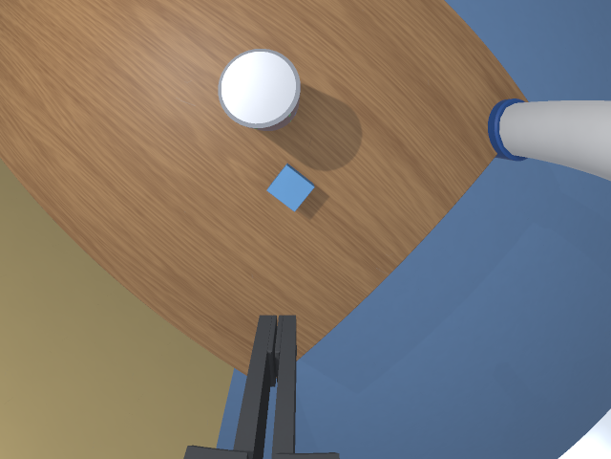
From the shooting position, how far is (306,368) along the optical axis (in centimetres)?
139.6

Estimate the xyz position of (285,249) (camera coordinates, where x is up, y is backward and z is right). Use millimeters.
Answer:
(-26, -409, -26)

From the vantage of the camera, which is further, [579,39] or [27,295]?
[579,39]

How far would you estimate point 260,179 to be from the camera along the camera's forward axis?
382 millimetres

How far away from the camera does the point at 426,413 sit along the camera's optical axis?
1549mm

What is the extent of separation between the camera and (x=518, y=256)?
4.168 ft

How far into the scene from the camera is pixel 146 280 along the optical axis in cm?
41.7

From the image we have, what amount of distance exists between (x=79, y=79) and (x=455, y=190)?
0.558 m

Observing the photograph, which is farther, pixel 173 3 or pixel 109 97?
pixel 109 97

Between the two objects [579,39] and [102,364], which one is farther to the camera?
[579,39]

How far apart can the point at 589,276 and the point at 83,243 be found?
2315mm

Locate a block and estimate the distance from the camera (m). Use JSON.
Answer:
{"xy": [290, 187], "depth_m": 0.354}

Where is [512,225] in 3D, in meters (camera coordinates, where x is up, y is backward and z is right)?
(0.020, -1.222, 0.956)

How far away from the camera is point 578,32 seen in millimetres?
938

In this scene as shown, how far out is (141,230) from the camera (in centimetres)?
39.5

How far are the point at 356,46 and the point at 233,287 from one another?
0.359 metres

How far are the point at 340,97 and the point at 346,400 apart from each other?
1.553m

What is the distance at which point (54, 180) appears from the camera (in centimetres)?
36.7

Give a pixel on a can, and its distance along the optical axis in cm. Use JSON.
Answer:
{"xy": [260, 90], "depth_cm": 25.0}
